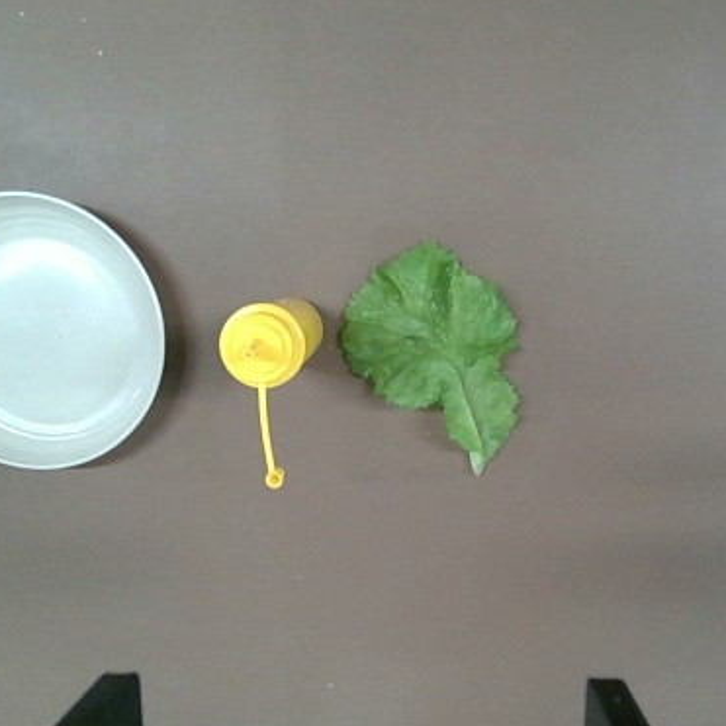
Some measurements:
Operator: With a horizontal ruler's zero at the left edge of the photo, which has the larger reading, the leaf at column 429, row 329 or the yellow squeeze bottle at column 269, row 339?
Robot: the leaf
Operator: Would at least one of these be false in the camera view: 'the yellow squeeze bottle at column 269, row 339 is right of the gripper', 'the gripper is left of the yellow squeeze bottle at column 269, row 339'?
Robot: yes
